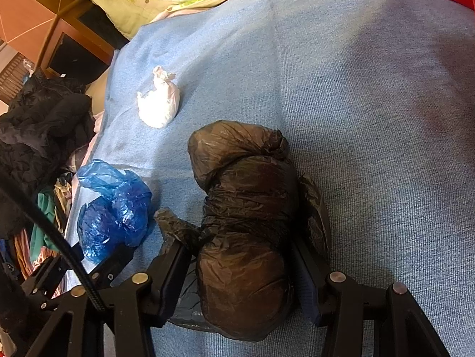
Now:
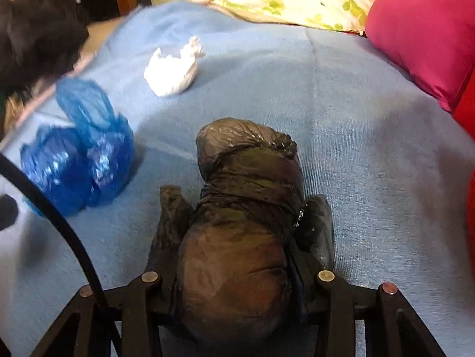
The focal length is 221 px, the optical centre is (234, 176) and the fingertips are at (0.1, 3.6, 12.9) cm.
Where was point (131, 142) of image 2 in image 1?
[139, 183]
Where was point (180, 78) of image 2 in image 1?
[167, 106]
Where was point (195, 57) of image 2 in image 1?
[167, 82]
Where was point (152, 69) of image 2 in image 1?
[143, 109]
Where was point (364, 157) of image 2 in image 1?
[342, 97]
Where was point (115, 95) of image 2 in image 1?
[132, 143]
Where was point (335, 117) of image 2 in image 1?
[303, 69]
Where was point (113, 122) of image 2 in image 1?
[121, 177]
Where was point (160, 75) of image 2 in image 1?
[151, 111]
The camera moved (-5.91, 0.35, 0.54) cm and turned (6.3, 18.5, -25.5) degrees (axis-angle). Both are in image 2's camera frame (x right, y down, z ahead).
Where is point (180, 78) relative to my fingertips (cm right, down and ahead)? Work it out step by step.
Same point in image 1: (167, 106)
Lens distortion: large, but it mostly cancels out here
Without the rotation = (167, 106) rotated by (-6.3, -18.5, 25.5) degrees = (123, 83)
Disparity in x = 123 - 180 = -57 px
Pixels from centre = 123 - 234 = -111 px
Depth = (focal length * move right - pixels from centre * move ahead) / disparity = (221 * (-5.91) - (-111) * 0.54) / (-57) = (-1306.11 - (-59.94)) / (-57) = -1246.17 / (-57) = 21.9 cm
Right of the camera: about -5.9 cm
Down from the camera: about -10.6 cm
Offset = (right, down, depth) - fingertips = (-5.9, -10.6, 21.9) - (0.1, 3.6, 12.9) = (-6.0, -14.2, 9.0) cm
Is that point where the fingertips would close? no
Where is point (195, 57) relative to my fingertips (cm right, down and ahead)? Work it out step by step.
Same point in image 1: (167, 82)
Lens distortion: large, but it mostly cancels out here
Without the rotation = (167, 82) rotated by (-6.3, -18.5, 25.5) degrees = (135, 62)
Disparity in x = 135 - 195 = -60 px
Pixels from centre = 135 - 234 = -99 px
Depth = (focal length * move right - pixels from centre * move ahead) / disparity = (221 * (-5.91) - (-99) * 0.54) / (-60) = (-1306.11 - (-53.46)) / (-60) = -1252.65 / (-60) = 20.9 cm
Right of the camera: about -4.2 cm
Down from the camera: about -12.7 cm
Offset = (right, down, depth) - fingertips = (-4.2, -12.7, 20.9) - (0.1, 3.6, 12.9) = (-4.3, -16.3, 8.0) cm
Is that point where the fingertips would close? no
